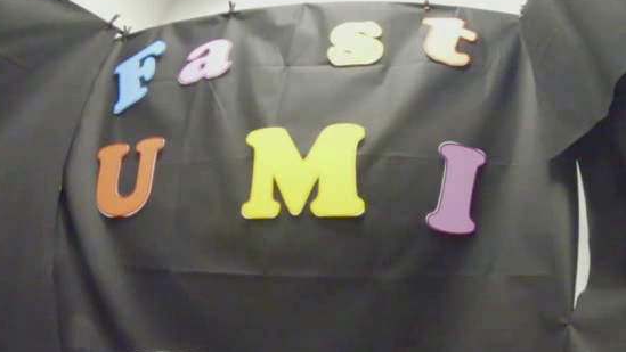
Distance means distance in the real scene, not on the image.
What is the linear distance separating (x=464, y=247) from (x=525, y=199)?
0.24m

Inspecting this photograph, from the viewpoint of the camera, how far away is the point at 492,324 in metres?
0.85

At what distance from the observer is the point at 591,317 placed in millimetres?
615

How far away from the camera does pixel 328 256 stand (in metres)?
1.06

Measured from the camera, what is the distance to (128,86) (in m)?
1.46

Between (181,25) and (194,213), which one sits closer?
(194,213)

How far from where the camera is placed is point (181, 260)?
1159mm

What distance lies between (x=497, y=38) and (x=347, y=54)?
56.2 cm

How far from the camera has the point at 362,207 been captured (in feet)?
3.52

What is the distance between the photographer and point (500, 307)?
85.9cm

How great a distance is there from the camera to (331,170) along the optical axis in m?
1.13

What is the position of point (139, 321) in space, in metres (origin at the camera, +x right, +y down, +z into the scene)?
(-0.663, 0.541, 1.127)

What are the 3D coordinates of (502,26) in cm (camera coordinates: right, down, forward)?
(66.7, -71.9, 119.3)

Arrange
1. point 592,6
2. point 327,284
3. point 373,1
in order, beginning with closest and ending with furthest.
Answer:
point 592,6
point 327,284
point 373,1

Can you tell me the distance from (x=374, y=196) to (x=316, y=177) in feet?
0.63

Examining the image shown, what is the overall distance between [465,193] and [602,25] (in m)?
0.68

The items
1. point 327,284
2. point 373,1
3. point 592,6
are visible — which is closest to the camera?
point 592,6

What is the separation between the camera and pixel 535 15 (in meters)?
1.01

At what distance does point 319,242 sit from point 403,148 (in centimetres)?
41.1

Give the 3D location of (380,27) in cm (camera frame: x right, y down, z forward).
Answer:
(21.2, -66.1, 128.6)

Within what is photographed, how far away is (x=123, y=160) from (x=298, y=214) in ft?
2.59

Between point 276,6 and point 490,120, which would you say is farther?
point 276,6
